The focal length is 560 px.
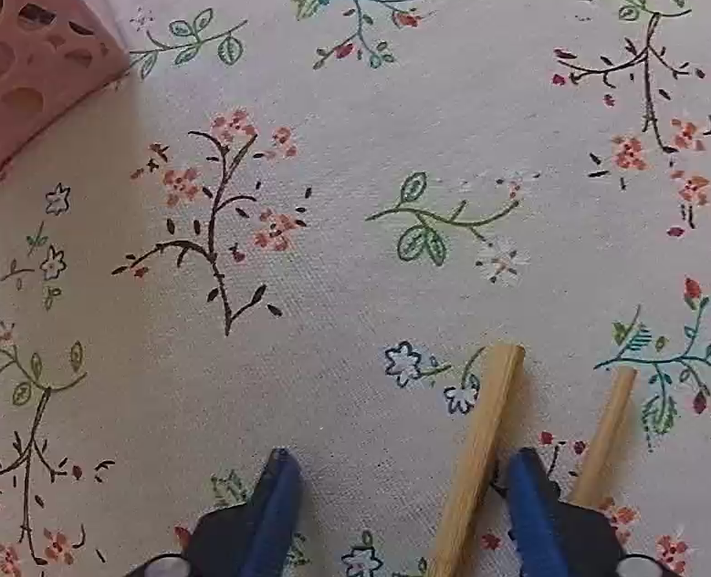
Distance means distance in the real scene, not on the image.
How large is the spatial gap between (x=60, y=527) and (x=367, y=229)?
0.111m

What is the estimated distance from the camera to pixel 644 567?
7.0cm

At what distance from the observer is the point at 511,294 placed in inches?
4.94

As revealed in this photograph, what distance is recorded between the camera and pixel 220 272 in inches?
5.24

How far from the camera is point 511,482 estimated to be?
10.9cm

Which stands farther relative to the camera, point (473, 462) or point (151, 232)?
point (151, 232)

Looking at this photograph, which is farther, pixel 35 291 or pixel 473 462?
pixel 35 291

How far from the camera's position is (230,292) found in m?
0.132

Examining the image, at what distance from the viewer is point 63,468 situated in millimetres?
128

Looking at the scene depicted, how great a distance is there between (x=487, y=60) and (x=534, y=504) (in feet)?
0.359

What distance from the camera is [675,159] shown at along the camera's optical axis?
12.8cm

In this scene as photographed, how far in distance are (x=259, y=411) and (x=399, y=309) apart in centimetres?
4.0

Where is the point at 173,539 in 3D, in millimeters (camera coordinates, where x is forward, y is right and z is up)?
(122, -45, -59)

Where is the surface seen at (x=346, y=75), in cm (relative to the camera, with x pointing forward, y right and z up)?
(14.1, -0.3, 5.6)

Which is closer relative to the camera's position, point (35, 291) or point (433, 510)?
point (433, 510)

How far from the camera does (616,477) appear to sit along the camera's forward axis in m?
0.115

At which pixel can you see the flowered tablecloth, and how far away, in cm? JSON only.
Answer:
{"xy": [315, 143], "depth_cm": 13.7}

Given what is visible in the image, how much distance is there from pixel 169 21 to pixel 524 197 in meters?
0.116
